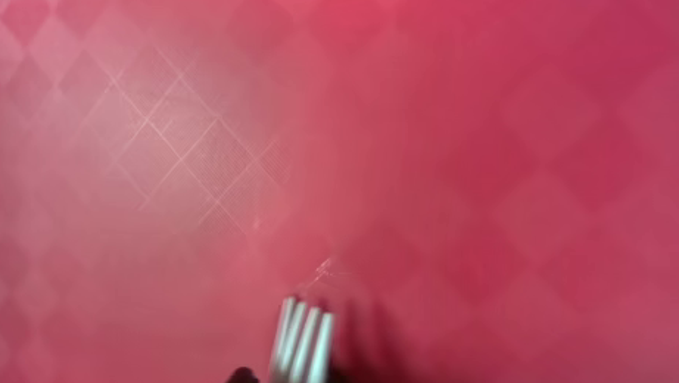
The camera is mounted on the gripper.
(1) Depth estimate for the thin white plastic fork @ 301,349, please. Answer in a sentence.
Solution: The thin white plastic fork @ 301,349 sits about 9.4 cm away.
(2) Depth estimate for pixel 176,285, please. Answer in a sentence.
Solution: Pixel 176,285 sits about 10.5 cm away.
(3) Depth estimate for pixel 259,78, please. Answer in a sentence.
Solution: Pixel 259,78 sits about 9.8 cm away.
